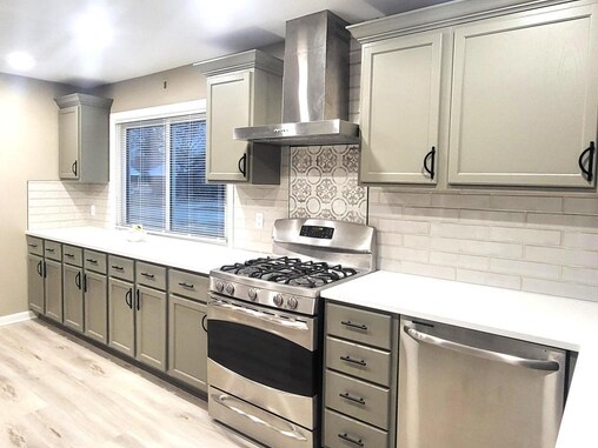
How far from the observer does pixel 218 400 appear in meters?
2.57

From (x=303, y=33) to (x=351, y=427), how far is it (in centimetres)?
215

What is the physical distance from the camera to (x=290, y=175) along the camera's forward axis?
120 inches

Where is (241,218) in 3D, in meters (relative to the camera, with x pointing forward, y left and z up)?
(3.36, 0.45, 0.05)

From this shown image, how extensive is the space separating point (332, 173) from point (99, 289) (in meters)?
2.11

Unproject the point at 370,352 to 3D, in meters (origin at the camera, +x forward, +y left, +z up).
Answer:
(2.03, -0.32, -0.59)

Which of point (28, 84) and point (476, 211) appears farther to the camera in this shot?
point (28, 84)

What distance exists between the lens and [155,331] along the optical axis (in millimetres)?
3007

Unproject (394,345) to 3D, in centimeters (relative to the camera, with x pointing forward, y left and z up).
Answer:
(196, -42, -54)

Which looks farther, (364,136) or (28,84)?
(28,84)

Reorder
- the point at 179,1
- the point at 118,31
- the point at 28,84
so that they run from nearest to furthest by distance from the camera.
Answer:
the point at 179,1
the point at 118,31
the point at 28,84

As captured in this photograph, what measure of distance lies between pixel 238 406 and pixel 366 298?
41.0 inches

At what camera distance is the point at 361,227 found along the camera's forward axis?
267 centimetres

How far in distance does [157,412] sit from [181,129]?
234 centimetres

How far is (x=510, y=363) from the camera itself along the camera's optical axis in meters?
1.68

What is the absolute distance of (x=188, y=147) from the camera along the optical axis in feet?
12.6

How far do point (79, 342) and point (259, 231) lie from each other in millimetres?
1984

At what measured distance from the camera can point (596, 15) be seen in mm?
1698

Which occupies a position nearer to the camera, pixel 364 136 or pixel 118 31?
pixel 364 136

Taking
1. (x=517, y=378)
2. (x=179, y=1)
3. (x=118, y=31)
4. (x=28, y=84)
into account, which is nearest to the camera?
(x=517, y=378)

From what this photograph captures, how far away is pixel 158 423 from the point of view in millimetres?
2597

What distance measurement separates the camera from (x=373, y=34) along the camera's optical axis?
2.26 metres

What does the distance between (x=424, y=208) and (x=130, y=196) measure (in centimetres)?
316
